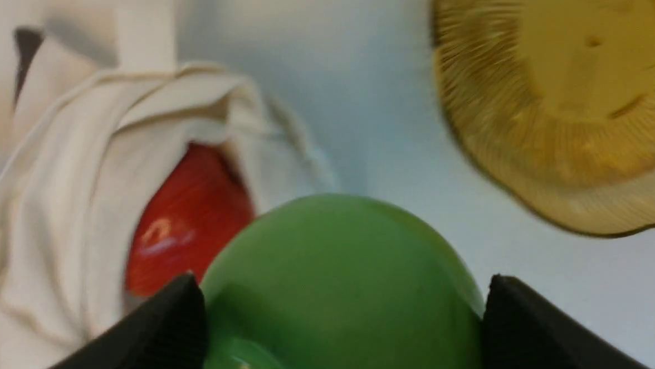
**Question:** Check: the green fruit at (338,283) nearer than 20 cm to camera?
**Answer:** yep

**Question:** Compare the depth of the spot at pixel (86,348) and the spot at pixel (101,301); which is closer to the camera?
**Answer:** the spot at pixel (86,348)

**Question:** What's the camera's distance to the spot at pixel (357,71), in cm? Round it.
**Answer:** about 30 cm

